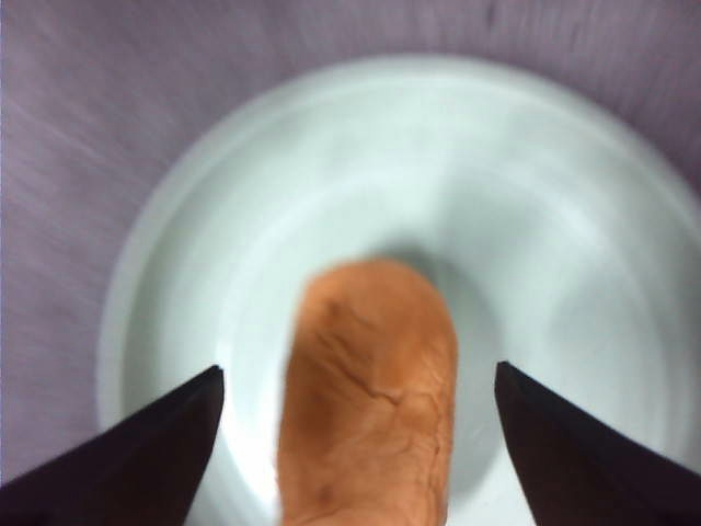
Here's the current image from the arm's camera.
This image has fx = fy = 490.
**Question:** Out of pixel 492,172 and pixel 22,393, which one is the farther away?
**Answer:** Pixel 22,393

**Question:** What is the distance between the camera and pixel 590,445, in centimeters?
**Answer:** 8.5 cm

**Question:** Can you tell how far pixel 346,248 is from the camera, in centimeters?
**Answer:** 16.8 cm

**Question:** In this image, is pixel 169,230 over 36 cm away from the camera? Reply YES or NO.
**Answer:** NO

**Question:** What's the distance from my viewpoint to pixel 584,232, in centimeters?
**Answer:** 14.9 cm

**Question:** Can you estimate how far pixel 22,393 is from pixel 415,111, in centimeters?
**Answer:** 19.2 cm

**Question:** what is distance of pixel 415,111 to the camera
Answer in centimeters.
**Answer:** 15.6 cm

